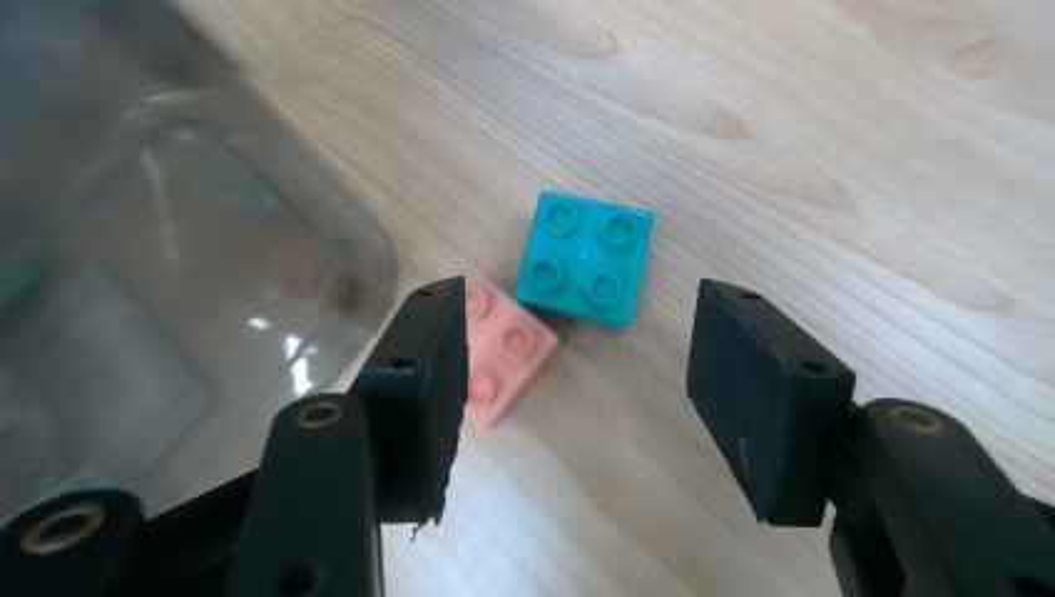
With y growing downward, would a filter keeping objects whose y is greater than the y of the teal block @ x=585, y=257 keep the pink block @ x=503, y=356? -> yes
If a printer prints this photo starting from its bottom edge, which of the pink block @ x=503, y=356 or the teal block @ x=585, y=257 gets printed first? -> the pink block
